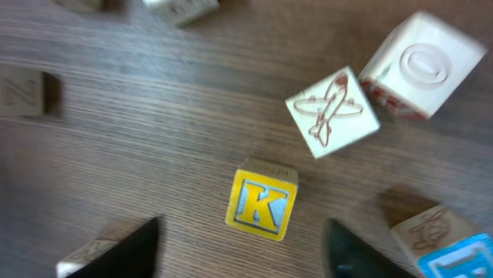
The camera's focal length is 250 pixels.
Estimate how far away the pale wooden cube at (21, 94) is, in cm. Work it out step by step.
True size ≈ 3.0 cm
Opposite edges: (21, 68), (21, 115)
Size in the image = 115 - 68 = 47 px
Distance from the camera = focal length * true size / size in the image = 250 * 3.0 / 47 = 16.0 cm
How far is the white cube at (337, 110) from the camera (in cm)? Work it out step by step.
True size ≈ 3.0 cm
Opposite edges: (300, 131), (365, 96)
Size in the image = sqrt((365 - 300)^2 + (131 - 96)^2) = 74 px
Distance from the camera = focal length * true size / size in the image = 250 * 3.0 / 74 = 10.1 cm
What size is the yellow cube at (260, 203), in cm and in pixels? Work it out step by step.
True size ≈ 3.8 cm
Opposite edges: (252, 233), (271, 163)
Size in the image = sqrt((271 - 252)^2 + (233 - 163)^2) = 73 px
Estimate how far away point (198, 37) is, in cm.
14.7
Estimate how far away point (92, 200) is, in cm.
17.5
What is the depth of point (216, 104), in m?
0.15
